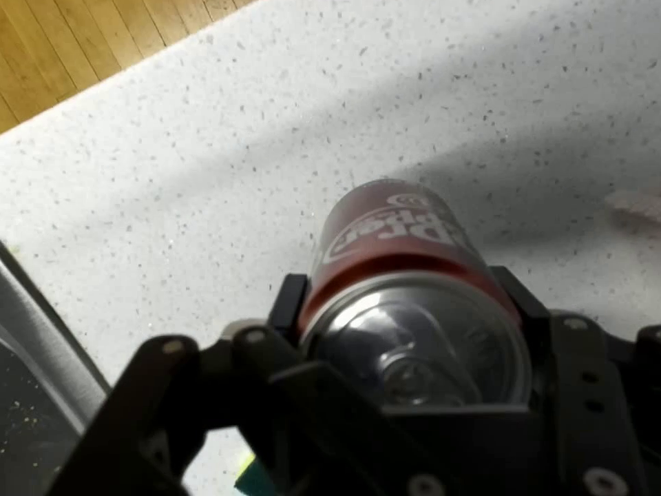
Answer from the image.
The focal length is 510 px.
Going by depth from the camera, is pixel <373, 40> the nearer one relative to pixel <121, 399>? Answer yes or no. No.
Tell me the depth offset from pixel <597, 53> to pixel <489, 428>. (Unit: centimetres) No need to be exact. -13
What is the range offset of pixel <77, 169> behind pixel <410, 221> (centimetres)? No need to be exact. 11
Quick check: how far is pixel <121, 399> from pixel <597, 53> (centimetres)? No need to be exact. 23
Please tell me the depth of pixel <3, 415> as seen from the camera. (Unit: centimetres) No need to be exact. 34
